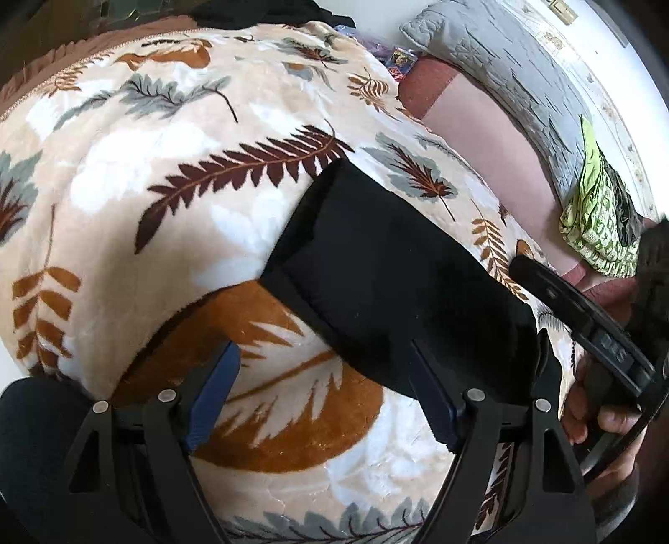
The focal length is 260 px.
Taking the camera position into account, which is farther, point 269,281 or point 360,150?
point 360,150

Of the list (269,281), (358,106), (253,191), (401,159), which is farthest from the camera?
(358,106)

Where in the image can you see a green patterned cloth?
[598, 218]

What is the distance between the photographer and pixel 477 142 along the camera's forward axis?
45.7cm

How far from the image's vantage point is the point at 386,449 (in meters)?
0.129

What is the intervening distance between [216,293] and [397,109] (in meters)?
0.493

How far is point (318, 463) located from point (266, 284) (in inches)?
4.11

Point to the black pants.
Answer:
[376, 268]

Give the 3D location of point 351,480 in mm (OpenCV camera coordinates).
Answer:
(17, 121, 113)

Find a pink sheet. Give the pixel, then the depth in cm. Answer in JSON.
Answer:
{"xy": [494, 138], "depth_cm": 43.5}

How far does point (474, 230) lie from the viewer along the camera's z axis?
310 mm

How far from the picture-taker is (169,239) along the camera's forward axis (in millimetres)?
124

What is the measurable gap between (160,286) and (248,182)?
0.094m

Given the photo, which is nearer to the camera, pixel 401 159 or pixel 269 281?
pixel 269 281

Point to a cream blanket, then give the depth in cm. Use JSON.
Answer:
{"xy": [167, 176], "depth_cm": 12.8}

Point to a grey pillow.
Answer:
[502, 75]

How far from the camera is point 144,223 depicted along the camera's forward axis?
11.6 cm

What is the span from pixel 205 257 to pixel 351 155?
0.182 m

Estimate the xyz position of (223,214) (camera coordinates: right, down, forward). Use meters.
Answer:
(-0.061, -0.037, 0.148)

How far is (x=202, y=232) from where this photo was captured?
136 mm

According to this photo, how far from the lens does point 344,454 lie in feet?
0.391

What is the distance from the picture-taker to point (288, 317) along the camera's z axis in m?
0.141
